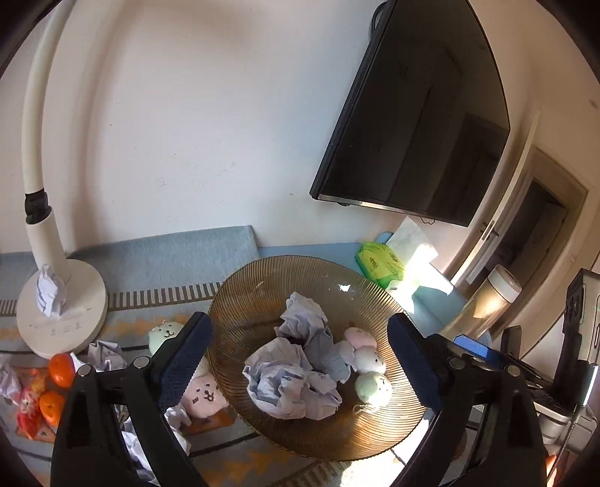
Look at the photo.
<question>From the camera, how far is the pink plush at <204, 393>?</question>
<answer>The pink plush at <204, 393> sits 0.170 metres from the camera.</answer>
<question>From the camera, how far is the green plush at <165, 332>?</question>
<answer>The green plush at <165, 332> sits 0.206 metres from the camera.</answer>
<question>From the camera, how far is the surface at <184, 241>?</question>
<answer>The surface at <184, 241> sits 0.334 metres from the camera.</answer>
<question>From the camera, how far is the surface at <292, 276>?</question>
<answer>The surface at <292, 276> sits 0.316 metres from the camera.</answer>
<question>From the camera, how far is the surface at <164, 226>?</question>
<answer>The surface at <164, 226> sits 0.311 metres from the camera.</answer>
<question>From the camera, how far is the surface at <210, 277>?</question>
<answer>The surface at <210, 277> sits 0.332 metres from the camera.</answer>
